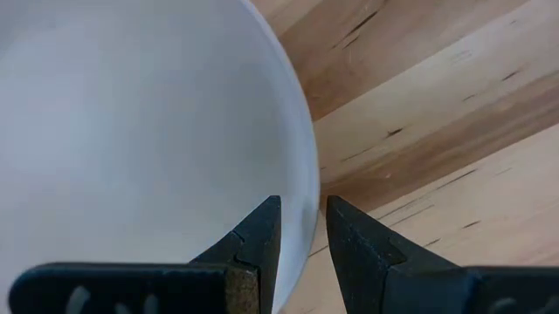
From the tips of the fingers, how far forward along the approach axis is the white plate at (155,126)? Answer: ~0.022 meters.
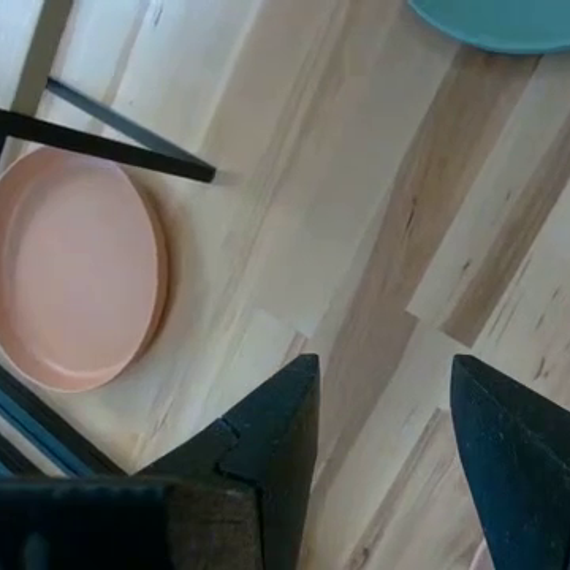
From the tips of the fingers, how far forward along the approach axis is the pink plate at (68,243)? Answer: ~0.290 meters.
